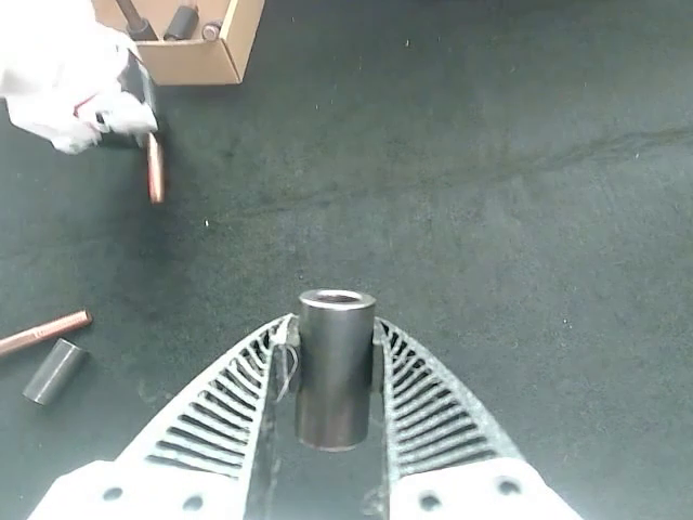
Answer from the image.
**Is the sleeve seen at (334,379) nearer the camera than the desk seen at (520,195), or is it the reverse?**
sleeve

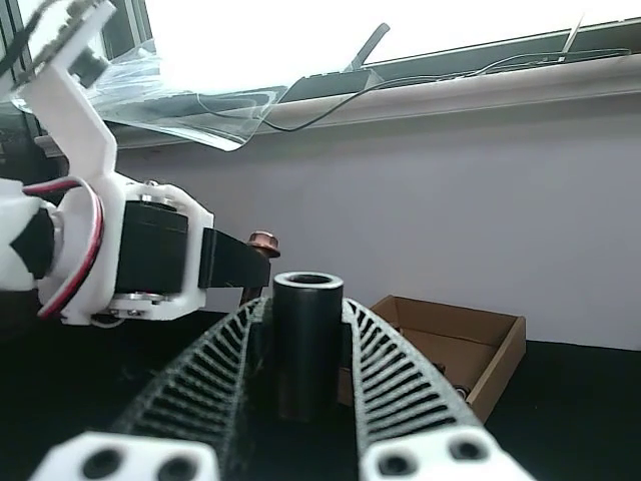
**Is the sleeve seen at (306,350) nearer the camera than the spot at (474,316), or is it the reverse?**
sleeve seen at (306,350)

